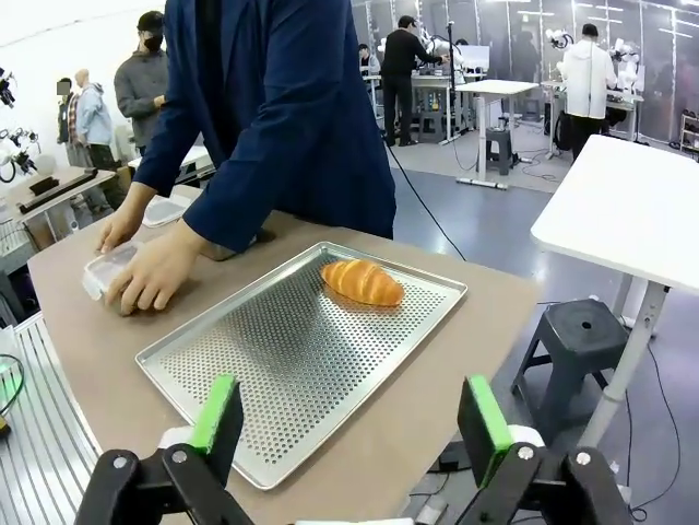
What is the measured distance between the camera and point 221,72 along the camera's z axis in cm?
68.8

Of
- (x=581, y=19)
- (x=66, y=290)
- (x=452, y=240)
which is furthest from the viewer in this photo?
(x=581, y=19)

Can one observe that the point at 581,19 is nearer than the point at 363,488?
No

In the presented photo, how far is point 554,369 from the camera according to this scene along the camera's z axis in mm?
1111

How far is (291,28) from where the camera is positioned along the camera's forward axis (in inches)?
21.82

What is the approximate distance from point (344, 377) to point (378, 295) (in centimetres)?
14.4

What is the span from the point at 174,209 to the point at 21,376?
2.051 feet

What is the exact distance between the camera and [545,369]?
148.0 centimetres

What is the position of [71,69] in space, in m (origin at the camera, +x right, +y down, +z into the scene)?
(-2.880, -2.072, 2.953)

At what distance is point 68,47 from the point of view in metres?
2.839

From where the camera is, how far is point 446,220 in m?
2.816

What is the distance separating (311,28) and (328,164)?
0.907ft

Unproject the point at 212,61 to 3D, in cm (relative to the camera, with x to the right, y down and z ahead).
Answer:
(-27.2, -41.1, 67.1)

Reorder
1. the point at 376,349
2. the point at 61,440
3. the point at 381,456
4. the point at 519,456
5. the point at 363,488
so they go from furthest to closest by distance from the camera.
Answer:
the point at 61,440
the point at 376,349
the point at 381,456
the point at 363,488
the point at 519,456

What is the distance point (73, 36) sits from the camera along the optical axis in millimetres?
2840

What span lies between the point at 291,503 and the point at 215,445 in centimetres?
28.3

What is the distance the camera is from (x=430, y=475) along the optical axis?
111.7 centimetres

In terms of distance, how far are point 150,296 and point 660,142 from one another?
6136 millimetres

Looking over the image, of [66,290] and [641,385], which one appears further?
[641,385]

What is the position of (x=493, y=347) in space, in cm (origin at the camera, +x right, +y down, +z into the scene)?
(18.3, 9.8, 48.0)

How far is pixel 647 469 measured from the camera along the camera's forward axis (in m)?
0.979

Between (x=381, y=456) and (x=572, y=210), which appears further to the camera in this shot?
(x=572, y=210)

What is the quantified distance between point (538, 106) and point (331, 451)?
575.6cm
